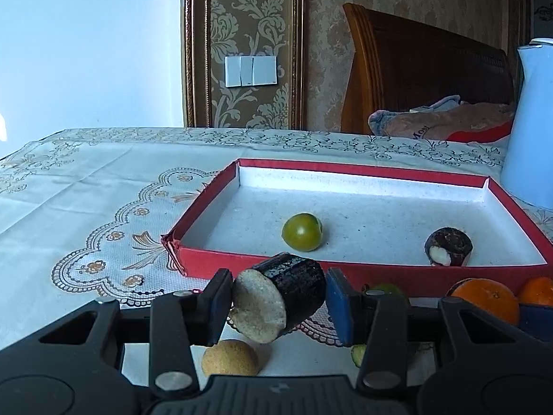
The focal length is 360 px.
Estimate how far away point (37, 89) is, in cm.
73.9
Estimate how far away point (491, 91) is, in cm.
194.6
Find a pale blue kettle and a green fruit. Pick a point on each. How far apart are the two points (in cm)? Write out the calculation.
Pale blue kettle: pixel (552, 159), depth ≈ 37.3 cm
Green fruit: pixel (302, 230), depth ≈ 29.1 cm
Difference across the image ≈ 35.6 cm
Depth difference = 37.3 − 29.1 = 8.2 cm
Total distance = √(difference across the image² + depth difference²) = √(35.6² + 8.2²) = 36.5 cm
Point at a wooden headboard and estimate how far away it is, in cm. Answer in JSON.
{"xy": [407, 65], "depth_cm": 134.4}
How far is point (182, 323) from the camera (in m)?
0.083
